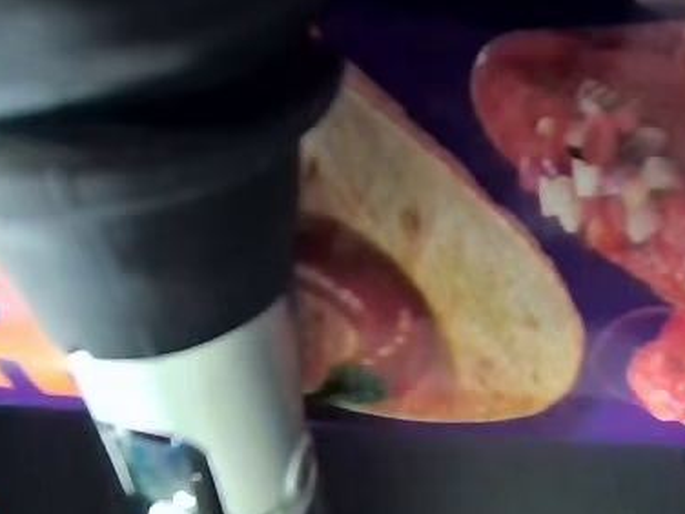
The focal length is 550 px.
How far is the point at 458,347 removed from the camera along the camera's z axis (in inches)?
3.19

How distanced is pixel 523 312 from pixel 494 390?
0.042ft

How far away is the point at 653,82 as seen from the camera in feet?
0.233

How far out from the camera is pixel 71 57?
0.045 m

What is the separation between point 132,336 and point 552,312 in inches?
2.20

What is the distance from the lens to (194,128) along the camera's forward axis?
0.170 feet

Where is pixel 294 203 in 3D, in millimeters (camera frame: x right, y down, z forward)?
(-6, -7, 66)

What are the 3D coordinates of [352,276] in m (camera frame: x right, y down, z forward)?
(0.001, 0.003, 0.079)

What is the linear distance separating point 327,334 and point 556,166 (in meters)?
0.039

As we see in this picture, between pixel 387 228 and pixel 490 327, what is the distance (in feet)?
0.068

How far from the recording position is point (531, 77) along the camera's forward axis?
0.072 meters

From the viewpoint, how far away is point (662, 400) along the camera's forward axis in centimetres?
8.0

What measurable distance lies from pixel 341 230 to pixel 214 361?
24 millimetres

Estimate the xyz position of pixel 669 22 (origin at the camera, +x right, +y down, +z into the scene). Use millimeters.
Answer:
(44, -32, 72)

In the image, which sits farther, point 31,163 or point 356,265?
point 356,265

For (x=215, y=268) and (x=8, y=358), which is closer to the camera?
(x=215, y=268)

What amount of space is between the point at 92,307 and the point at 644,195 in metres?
0.070

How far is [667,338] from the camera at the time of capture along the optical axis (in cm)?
7.7

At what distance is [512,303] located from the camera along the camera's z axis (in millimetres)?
79

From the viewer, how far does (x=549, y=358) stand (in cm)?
8.0

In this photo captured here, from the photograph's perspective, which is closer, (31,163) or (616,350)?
(31,163)
